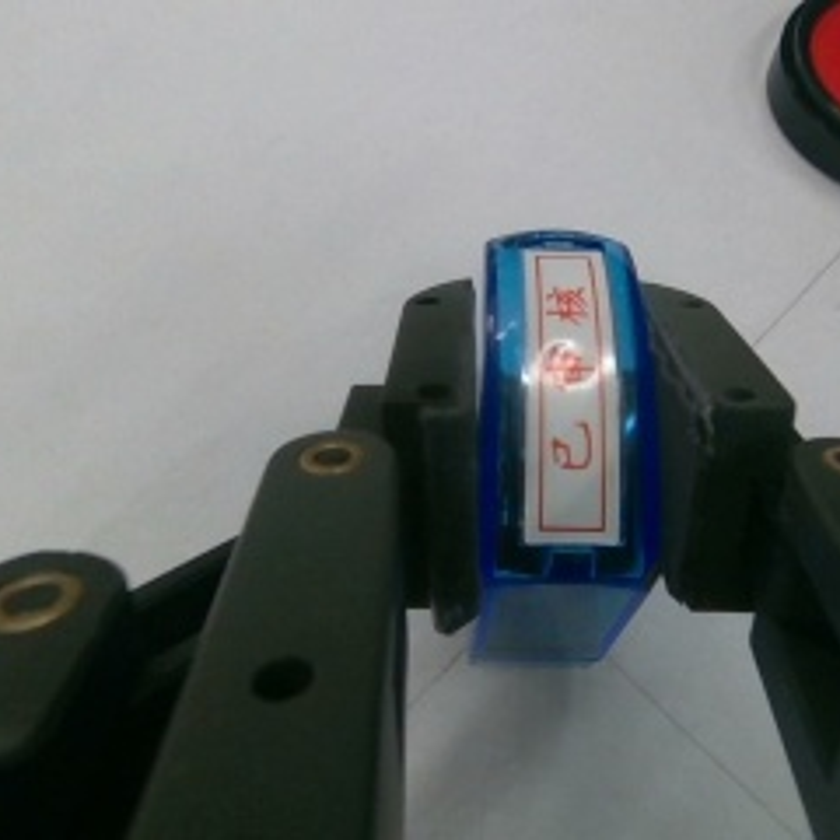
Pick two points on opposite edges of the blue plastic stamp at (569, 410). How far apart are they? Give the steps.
Actual span ≈ 6.0 cm
Endpoints: (563, 658), (575, 231)
Span in pixels = sqrt((575 - 563)^2 + (658 - 231)^2) = 427 px
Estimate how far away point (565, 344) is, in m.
0.084
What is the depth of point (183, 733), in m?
0.049
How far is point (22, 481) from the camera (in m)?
0.148
